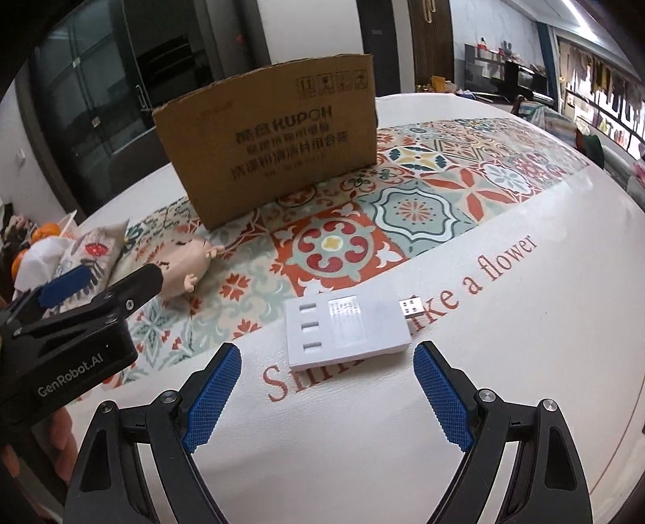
1. How much is the distance from the counter at [504, 363] to the shiny metal plug at [411, 306]?
79 mm.
2. How far from point [324, 217] is point [181, 392]?
204 mm.
3. Give me the depth of point [473, 106].
533 mm.
4. camera to the counter at [504, 363] distance pls
127 mm.
5. Work out how far the shiny metal plug at [411, 306] is from the camera's viewpoint.
153 mm.
6. How far is point [477, 104] located from point [375, 425]?
908 mm.
